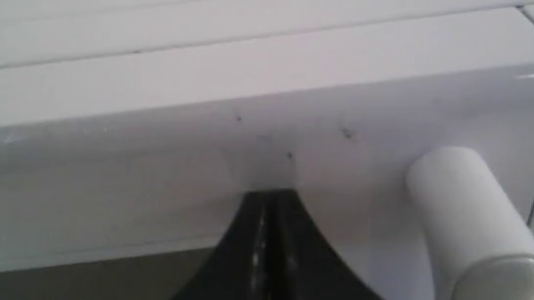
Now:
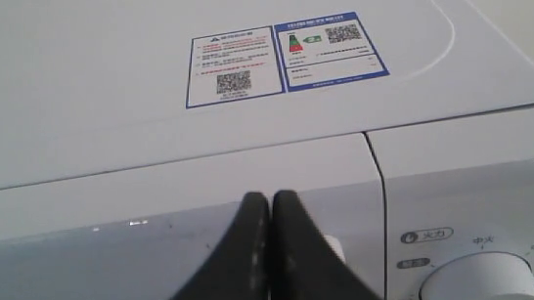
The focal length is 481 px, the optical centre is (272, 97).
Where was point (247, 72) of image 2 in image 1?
out of view
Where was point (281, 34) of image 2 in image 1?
out of view
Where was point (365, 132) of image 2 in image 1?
[520, 6]
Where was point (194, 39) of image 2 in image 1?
out of view
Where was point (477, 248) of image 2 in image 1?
out of view
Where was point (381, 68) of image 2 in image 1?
out of view
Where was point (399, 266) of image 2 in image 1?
out of view
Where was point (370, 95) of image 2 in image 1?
out of view
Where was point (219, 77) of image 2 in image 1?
out of view
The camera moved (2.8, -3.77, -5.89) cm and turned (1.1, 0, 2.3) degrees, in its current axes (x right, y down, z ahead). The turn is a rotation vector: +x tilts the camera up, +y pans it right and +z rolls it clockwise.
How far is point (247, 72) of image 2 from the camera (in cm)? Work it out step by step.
In image 1: out of view, so can't triangulate
Estimated depth ≈ 23.4 cm
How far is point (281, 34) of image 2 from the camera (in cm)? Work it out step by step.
In image 1: out of view, so can't triangulate
Estimated depth ≈ 26.0 cm
